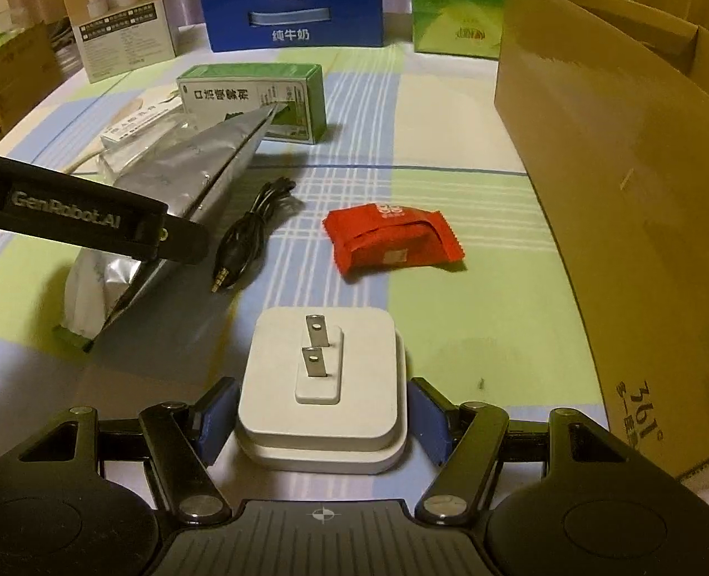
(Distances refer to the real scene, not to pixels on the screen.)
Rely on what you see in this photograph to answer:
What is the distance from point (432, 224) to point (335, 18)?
1.172 ft

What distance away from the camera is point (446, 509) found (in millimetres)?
57

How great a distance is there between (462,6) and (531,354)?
0.400 metres

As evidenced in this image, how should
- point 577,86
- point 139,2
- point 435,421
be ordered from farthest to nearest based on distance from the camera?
1. point 139,2
2. point 577,86
3. point 435,421

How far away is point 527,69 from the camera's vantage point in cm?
24.6

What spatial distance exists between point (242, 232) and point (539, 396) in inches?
6.81

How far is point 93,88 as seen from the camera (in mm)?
440

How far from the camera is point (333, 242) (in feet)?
0.741

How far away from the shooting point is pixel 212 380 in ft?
0.585

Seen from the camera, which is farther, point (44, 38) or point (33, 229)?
point (44, 38)

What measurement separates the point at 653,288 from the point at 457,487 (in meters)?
0.119

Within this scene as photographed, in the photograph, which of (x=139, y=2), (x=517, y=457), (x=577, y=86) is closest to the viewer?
(x=517, y=457)

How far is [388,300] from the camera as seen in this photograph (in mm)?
208

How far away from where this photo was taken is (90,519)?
0.149 ft

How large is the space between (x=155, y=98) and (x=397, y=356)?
41.0 cm

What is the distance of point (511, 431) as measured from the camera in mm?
90

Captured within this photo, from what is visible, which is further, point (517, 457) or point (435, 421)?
point (435, 421)

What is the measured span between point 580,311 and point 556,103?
0.119 m

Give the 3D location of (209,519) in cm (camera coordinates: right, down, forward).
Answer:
(-2.1, 3.5, 5.3)

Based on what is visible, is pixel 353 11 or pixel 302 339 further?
pixel 353 11

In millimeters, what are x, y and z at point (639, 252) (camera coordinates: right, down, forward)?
(114, -14, 137)

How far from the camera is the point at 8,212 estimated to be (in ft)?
0.305

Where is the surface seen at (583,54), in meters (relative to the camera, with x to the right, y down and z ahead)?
(0.116, -0.114, 0.160)
